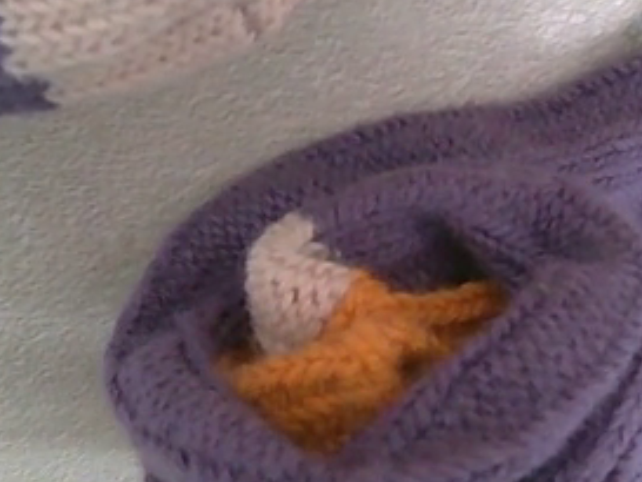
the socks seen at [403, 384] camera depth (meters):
0.073
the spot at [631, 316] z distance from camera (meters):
0.072
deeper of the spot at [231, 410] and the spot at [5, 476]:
spot at [5, 476]
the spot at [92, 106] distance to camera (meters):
0.081
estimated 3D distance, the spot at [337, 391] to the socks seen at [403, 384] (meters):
0.005
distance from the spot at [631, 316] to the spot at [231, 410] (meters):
0.032
